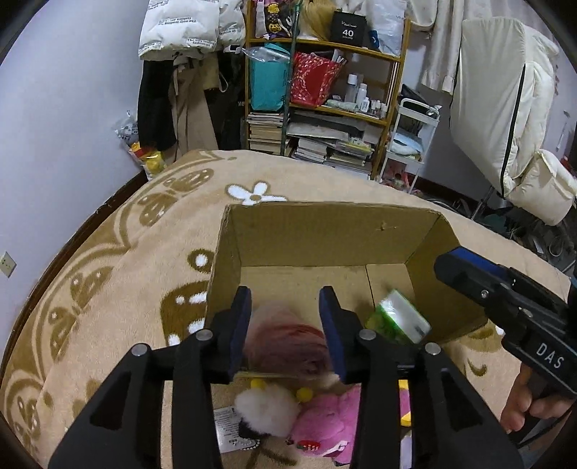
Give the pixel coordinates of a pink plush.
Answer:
[321, 426]

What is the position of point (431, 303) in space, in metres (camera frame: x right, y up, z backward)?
(0.182, -0.084, -0.225)

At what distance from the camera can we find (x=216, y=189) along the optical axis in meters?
0.384

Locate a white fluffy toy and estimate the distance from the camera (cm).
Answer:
[267,404], 14.6 cm

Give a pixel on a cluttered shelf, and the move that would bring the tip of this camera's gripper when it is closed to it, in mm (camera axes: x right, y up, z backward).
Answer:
(325, 90), offset (177, 679, -698)

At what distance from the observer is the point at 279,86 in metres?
0.808

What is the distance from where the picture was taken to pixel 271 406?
0.473ft

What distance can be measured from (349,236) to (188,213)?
0.815 ft

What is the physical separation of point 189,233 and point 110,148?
0.966 m

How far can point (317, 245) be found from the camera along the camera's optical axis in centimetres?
25.1

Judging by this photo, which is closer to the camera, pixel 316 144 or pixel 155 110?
pixel 155 110

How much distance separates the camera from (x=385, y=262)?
11.37 inches

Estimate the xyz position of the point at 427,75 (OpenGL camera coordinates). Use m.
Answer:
(0.688, 0.775, -0.700)

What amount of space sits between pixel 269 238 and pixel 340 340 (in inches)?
6.71

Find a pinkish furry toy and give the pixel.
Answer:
[289, 343]

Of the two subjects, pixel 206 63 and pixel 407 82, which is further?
pixel 407 82

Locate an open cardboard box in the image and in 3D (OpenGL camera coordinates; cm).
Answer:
(325, 231), at (4.2, 0.4, -23.3)

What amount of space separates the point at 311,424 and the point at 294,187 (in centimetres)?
37.5

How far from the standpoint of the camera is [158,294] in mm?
238

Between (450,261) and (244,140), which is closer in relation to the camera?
(450,261)

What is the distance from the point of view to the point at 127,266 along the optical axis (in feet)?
0.846

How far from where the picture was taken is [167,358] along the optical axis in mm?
66

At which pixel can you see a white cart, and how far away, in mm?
(411, 144), 865 mm
